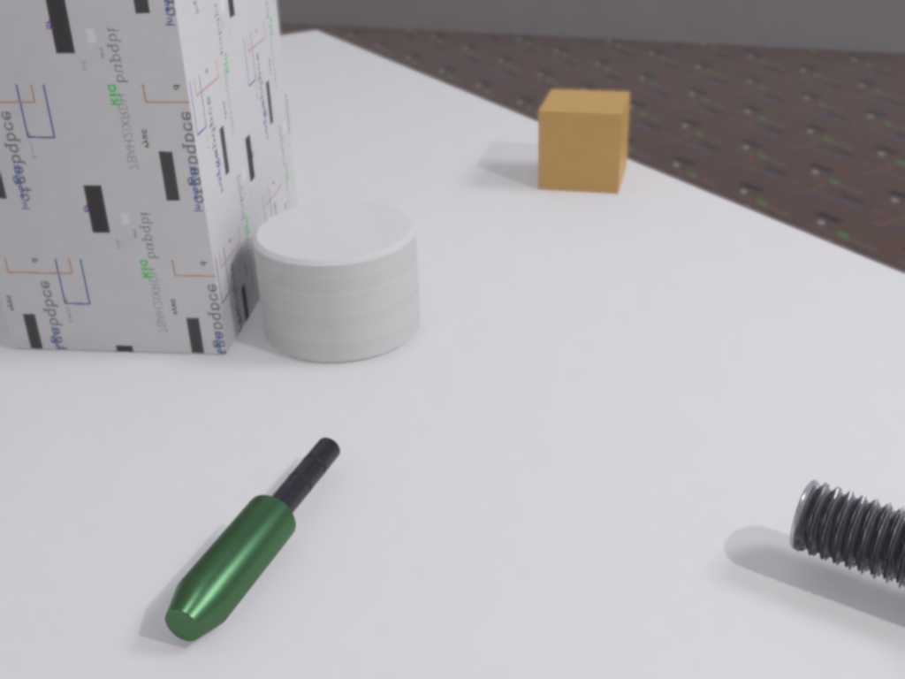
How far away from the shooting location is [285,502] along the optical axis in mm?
241

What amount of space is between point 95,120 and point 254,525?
0.129 metres

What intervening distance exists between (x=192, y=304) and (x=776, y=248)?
0.203 metres

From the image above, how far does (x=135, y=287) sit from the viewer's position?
1.027ft

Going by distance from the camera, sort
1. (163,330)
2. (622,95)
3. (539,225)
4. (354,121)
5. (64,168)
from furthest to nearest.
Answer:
(354,121)
(622,95)
(539,225)
(163,330)
(64,168)

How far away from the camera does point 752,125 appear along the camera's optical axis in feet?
8.714

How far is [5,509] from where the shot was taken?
0.256 m

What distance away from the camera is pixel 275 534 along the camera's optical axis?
0.231 meters

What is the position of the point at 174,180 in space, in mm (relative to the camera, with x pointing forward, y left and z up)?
(296, 77, 44)

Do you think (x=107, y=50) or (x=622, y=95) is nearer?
(x=107, y=50)

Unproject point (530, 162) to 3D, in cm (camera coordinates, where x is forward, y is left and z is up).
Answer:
(46.9, -3.4, 7.8)

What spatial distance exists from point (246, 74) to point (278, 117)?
1.50 inches

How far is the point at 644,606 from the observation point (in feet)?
0.722

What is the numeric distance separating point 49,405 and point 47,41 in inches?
3.87

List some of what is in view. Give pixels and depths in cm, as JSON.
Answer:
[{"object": "plug", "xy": [244, 550], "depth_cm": 22.3}]

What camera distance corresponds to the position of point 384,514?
0.250 meters

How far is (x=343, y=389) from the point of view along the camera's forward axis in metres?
0.301

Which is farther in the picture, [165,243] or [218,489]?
[165,243]
